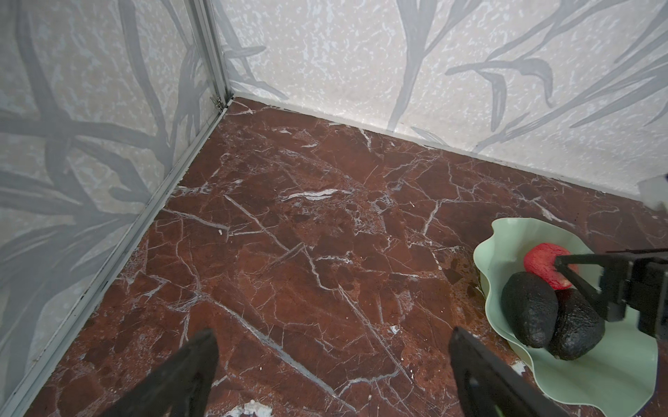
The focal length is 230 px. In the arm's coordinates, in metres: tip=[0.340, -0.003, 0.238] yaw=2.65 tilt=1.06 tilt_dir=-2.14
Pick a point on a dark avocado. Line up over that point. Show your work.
Dark avocado: at (530, 307)
Going straight down, the gripper lands at: (302, 365)
Error right in the picture ≈ 0.290 m
Error up in the picture ≈ 0.056 m
Picture right, in the arm's axes = (cos(yaw), sin(yaw)) = (cos(2.65), sin(2.65)) = (-0.882, 0.472)
Picture up, in the arm's axes = (-sin(yaw), cos(yaw)) = (-0.472, -0.882)
Move = error right * picture right + error up * picture up = 0.290 * (-0.882, 0.472) + 0.056 * (-0.472, -0.882) = (-0.282, 0.087) m
Target = tip + move = (0.340, -0.003) + (-0.282, 0.087) = (0.058, 0.084) m
Distance to move = sqrt((-0.282)^2 + 0.087^2) = 0.295 m
Lined up to begin with (within 0.02 m)? 0.295 >= 0.02, so no
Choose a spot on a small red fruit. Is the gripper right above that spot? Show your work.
Small red fruit: at (539, 259)
Going straight down, the gripper lands at: (302, 365)
Error right in the picture ≈ 0.331 m
Error up in the picture ≈ 0.117 m
Picture right, in the arm's axes = (cos(yaw), sin(yaw)) = (cos(2.65), sin(2.65)) = (-0.882, 0.472)
Picture up, in the arm's axes = (-sin(yaw), cos(yaw)) = (-0.472, -0.882)
Move = error right * picture right + error up * picture up = 0.331 * (-0.882, 0.472) + 0.117 * (-0.472, -0.882) = (-0.347, 0.053) m
Target = tip + move = (0.340, -0.003) + (-0.347, 0.053) = (-0.007, 0.050) m
Distance to move = sqrt((-0.347)^2 + 0.053^2) = 0.351 m
Lined up (within 0.02 m)? 0.351 >= 0.02, so no
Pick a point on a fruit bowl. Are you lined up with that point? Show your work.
Fruit bowl: at (609, 379)
Going straight down, the gripper lands at: (302, 365)
Error right in the picture ≈ 0.367 m
Error up in the picture ≈ -0.018 m
Picture right, in the arm's axes = (cos(yaw), sin(yaw)) = (cos(2.65), sin(2.65)) = (-0.882, 0.472)
Picture up, in the arm's axes = (-sin(yaw), cos(yaw)) = (-0.472, -0.882)
Move = error right * picture right + error up * picture up = 0.367 * (-0.882, 0.472) + (-0.018) * (-0.472, -0.882) = (-0.315, 0.189) m
Target = tip + move = (0.340, -0.003) + (-0.315, 0.189) = (0.025, 0.186) m
Distance to move = sqrt((-0.315)^2 + 0.189^2) = 0.367 m
Lined up (within 0.02 m)? 0.367 >= 0.02, so no
